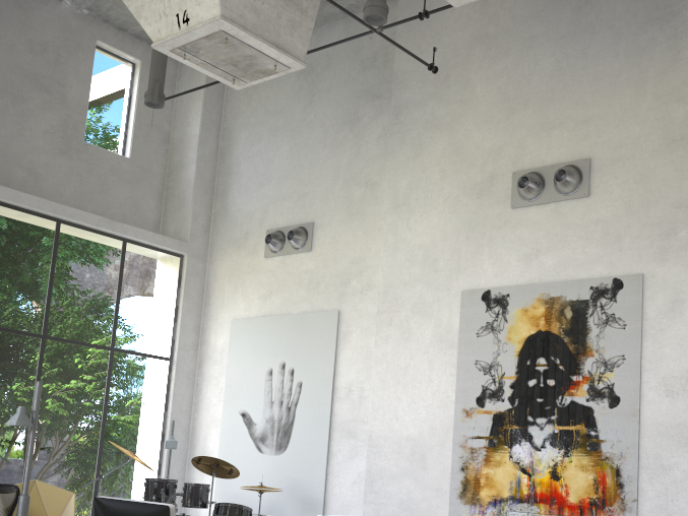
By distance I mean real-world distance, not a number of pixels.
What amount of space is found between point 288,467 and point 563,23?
7.10 meters

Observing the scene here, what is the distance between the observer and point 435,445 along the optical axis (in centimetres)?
1076

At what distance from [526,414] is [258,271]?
578 centimetres

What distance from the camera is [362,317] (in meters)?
12.7

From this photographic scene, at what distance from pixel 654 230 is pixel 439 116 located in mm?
3565

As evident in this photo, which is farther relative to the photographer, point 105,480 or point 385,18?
point 105,480

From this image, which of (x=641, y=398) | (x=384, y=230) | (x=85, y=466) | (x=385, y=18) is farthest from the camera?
(x=85, y=466)

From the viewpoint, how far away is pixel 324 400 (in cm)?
1272

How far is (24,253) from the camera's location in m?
33.3

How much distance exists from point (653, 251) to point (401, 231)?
3.56 m

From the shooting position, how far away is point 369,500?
11237 mm

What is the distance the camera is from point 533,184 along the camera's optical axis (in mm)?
10515

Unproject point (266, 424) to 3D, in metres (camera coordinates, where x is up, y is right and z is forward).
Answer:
(-2.52, -1.17, 13.40)

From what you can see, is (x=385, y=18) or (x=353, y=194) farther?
(x=353, y=194)

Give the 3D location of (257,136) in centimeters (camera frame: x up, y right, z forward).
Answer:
(199, -142, 1515)

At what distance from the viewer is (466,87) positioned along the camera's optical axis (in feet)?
38.6

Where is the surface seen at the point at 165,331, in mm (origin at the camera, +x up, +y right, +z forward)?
(-2939, -7050, 35500)

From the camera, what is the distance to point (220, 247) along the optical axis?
15.2m

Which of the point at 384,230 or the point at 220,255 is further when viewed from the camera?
the point at 220,255

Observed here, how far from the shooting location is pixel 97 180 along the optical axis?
14793 millimetres

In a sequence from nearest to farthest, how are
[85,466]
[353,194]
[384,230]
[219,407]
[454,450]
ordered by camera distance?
[454,450] < [384,230] < [353,194] < [219,407] < [85,466]

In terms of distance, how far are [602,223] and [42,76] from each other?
29.5 ft

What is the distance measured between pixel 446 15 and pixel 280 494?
7.11 meters
